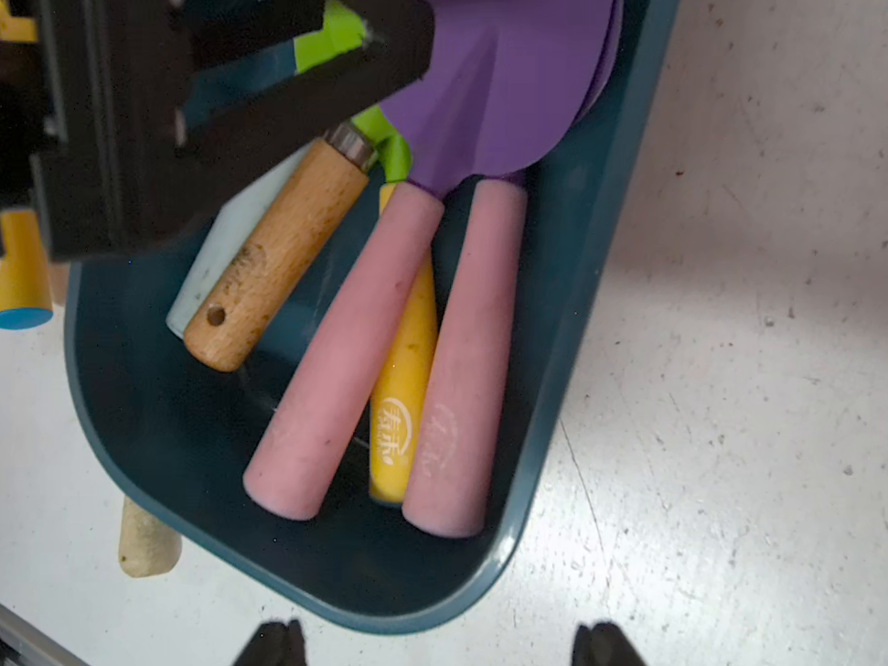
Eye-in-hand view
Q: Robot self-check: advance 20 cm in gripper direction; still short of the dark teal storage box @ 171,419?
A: No
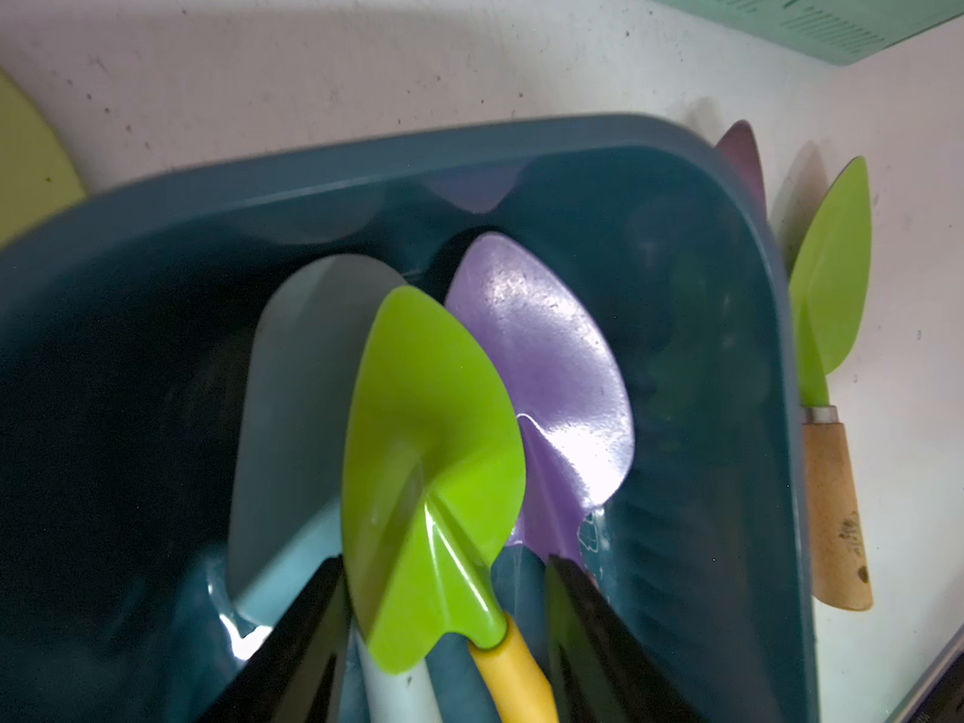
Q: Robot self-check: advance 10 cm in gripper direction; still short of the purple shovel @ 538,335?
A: No
